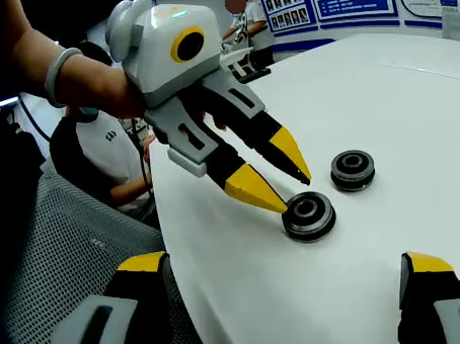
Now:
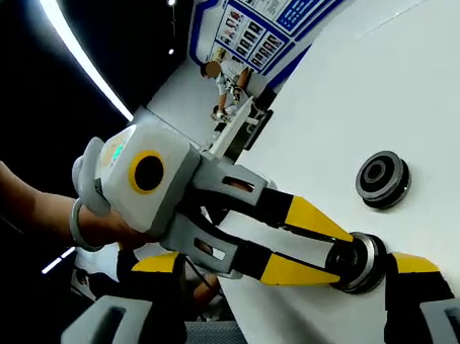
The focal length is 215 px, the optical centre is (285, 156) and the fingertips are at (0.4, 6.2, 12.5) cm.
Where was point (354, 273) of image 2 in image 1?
[302, 221]
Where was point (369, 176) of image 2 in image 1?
[346, 161]
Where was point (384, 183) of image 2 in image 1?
[354, 172]
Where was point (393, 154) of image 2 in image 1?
[371, 158]
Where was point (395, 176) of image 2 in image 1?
[366, 172]
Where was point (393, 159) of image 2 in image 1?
[369, 161]
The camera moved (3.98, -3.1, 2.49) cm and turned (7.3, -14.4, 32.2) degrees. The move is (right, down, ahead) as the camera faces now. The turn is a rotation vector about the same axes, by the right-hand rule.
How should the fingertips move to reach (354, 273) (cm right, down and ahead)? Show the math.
Same point in image 1: (302, 221)
Lens distortion: too large to triangulate
Depth: about 11.0 cm
Right of the camera: about 4.1 cm
Down from the camera: about 7.0 cm
Offset = (right, down, depth) - fingertips = (4.1, 7.0, 11.0) - (0.4, 6.2, 12.5) = (3.7, 0.8, -1.5) cm
Between the fingers? maybe
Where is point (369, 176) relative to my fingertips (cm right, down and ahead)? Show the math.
Same point in image 1: (346, 161)
Lens distortion: small
Corrected for the turn = (346, 161) rotated by (-7.3, 14.4, -32.2) degrees = (408, 136)
Parallax in y = 136 - 176 = -40 px
Pixels from centre = 136 - 156 = -20 px
Depth = (focal length * move down - pixels from centre * move ahead) / parallax = (215 * (-3.1) - (-20) * 2.49) / (-40) = (-666.5 - (-49.8)) / (-40) = -616.7 / (-40) = 15.4 cm
Right of the camera: about 6.3 cm
Down from the camera: about 1.5 cm
Offset = (right, down, depth) - fingertips = (6.3, 1.5, 15.4) - (0.4, 6.2, 12.5) = (5.9, -4.7, 2.9) cm
Between the fingers? no
